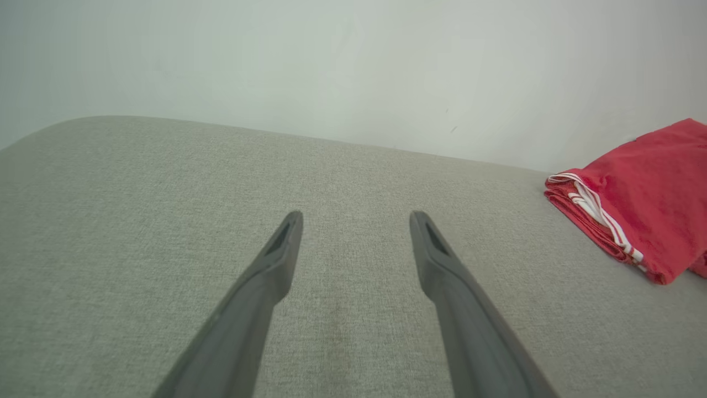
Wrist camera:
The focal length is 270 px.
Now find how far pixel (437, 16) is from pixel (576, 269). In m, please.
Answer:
approx. 0.429m
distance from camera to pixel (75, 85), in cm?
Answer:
approx. 45.0cm
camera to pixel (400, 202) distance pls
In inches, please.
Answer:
approx. 10.8in
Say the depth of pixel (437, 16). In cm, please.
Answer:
approx. 44.8cm
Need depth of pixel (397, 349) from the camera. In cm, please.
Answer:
approx. 15.9cm
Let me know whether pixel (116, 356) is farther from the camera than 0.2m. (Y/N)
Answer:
N
